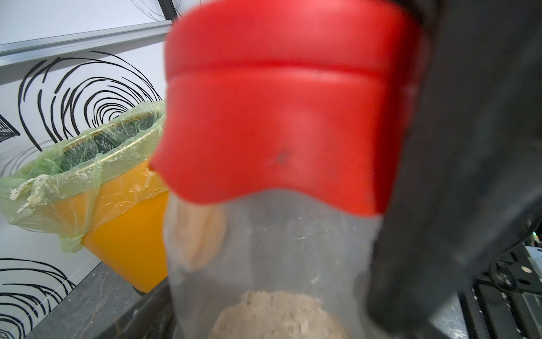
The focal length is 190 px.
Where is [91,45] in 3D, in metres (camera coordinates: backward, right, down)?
(-0.450, -0.424, -0.281)

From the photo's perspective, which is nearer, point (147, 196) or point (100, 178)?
point (100, 178)

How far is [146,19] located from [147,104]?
385 mm

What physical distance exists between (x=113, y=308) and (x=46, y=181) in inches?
11.53

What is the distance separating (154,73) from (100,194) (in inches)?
20.51

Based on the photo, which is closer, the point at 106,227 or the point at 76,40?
the point at 106,227

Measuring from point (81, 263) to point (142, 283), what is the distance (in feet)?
0.910

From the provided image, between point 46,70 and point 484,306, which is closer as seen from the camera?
point 484,306

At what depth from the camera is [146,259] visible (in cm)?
31.4

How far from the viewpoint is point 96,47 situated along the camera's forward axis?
0.463 m

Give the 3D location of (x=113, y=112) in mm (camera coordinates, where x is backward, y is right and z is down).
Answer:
(-524, -432, -155)

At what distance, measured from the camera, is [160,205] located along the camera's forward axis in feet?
0.954

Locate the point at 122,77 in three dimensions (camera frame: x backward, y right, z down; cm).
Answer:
(-53.7, -41.7, -25.0)

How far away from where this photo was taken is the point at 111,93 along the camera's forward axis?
0.518m

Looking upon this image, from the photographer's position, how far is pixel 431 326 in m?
0.060

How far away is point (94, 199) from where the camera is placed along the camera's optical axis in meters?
0.237

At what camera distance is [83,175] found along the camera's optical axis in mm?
223

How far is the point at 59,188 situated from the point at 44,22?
0.431 metres

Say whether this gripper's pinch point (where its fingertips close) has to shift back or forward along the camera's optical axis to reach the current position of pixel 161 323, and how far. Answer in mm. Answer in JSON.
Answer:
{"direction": "back", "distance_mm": 19}

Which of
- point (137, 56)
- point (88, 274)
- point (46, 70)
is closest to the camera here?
point (46, 70)

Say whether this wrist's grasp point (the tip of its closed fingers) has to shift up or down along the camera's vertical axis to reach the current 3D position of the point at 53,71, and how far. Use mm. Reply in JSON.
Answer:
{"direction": "up", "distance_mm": 260}

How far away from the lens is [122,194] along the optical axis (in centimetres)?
25.2

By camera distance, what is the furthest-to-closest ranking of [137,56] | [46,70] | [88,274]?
[137,56] → [88,274] → [46,70]

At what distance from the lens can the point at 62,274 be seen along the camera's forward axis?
0.448m

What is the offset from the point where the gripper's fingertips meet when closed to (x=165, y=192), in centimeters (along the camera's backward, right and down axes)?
(-19.5, -15.9, -2.1)

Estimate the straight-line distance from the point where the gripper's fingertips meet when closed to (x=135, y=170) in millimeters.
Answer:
242

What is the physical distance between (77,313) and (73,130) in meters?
0.380
